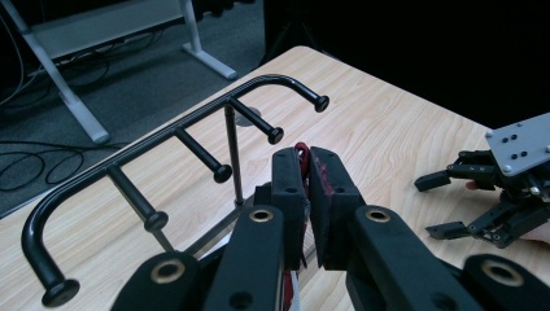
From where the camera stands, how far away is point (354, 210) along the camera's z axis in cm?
7.8

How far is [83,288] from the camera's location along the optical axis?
29.4 cm

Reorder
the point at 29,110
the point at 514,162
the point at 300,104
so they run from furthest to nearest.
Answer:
the point at 29,110 > the point at 300,104 > the point at 514,162

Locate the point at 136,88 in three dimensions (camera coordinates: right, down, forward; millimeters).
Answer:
(-762, -370, 1543)

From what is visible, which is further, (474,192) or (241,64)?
(241,64)

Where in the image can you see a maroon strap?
[300, 152]

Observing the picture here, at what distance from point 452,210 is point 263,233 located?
381 mm

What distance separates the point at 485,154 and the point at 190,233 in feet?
1.180

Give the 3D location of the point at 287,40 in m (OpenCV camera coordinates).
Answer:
(0.064, -0.607, 1.482)

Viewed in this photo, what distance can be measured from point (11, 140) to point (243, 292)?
1704mm

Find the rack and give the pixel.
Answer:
(195,122)

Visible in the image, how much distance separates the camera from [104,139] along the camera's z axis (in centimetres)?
126.5

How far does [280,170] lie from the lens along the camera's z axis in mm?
92

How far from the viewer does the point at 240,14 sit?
218.7 cm

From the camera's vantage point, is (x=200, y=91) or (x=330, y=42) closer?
(x=330, y=42)

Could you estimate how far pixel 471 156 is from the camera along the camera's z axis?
1.107 ft

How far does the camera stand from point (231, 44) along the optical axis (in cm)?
189.3

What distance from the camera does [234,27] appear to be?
2.048 meters

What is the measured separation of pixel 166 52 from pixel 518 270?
79.08 inches
